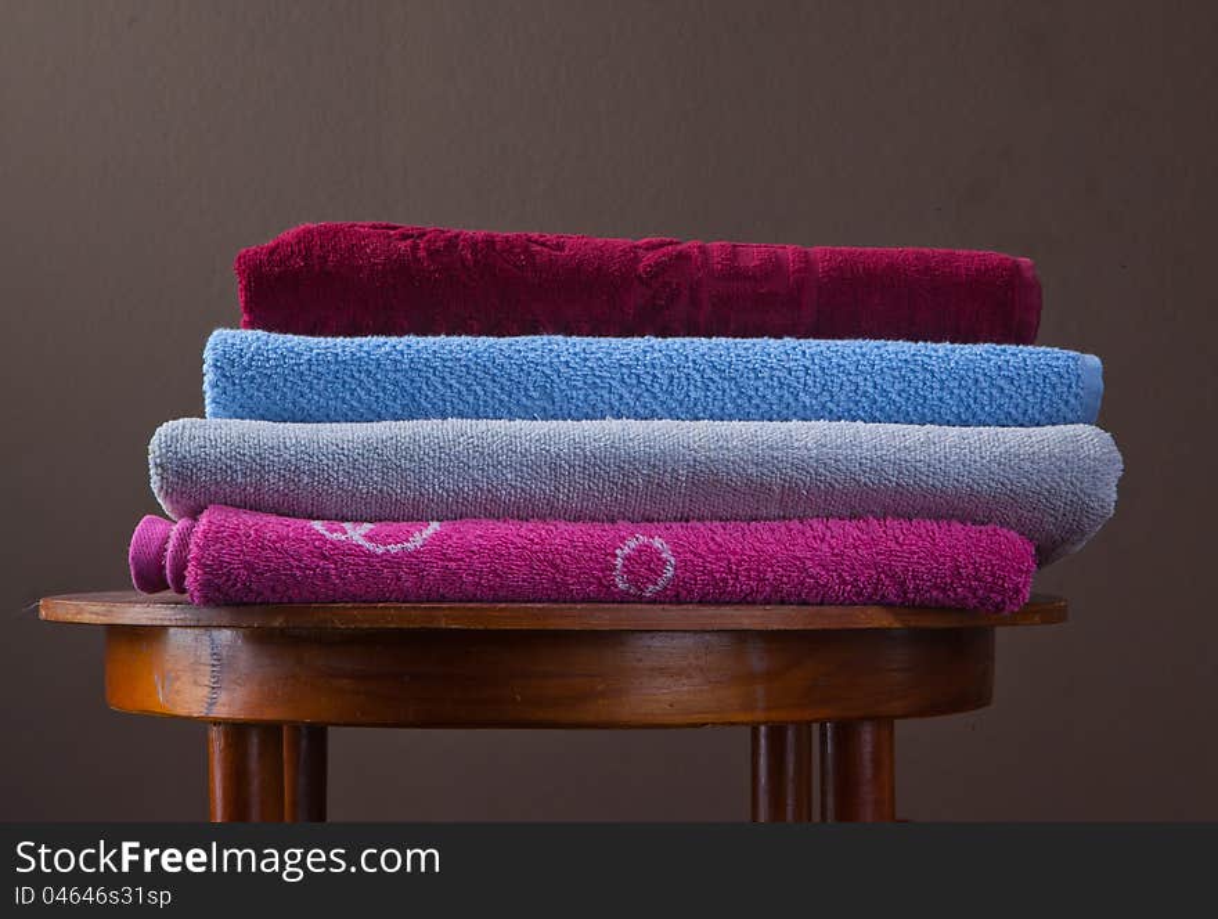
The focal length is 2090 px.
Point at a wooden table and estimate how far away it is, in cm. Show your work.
Pixel: (546, 683)
Opposite edges: (40, 613), (1058, 620)
Size in pixels = √((1058 - 40)² + (620 - 613)²) = 1018 px
True size ≈ 38.2 cm
Depth = focal length · true size / size in pixels = 2090 · 38.2 / 1018 = 78.4 cm
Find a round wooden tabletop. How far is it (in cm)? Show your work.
Pixel: (516, 612)
Opposite edges: (39, 612), (1063, 619)
Size in pixels = √((1063 - 39)² + (619 - 612)²) = 1024 px
True size ≈ 38.1 cm
Depth = focal length · true size / size in pixels = 2090 · 38.1 / 1024 = 77.8 cm
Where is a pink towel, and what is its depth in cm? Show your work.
Pixel: (587, 561)
Opposite edges: (130, 554), (1030, 568)
Size in pixels = √((1030 - 130)² + (568 - 554)²) = 900 px
True size ≈ 34.2 cm
Depth = focal length · true size / size in pixels = 2090 · 34.2 / 900 = 79.4 cm
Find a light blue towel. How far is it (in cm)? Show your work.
Pixel: (647, 378)
Opposite edges: (204, 378), (1096, 385)
Size in pixels = √((1096 - 204)² + (385 - 378)²) = 892 px
True size ≈ 36.4 cm
Depth = focal length · true size / size in pixels = 2090 · 36.4 / 892 = 85.3 cm
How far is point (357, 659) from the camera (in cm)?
77.6
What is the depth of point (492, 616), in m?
0.762
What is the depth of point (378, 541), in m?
0.789
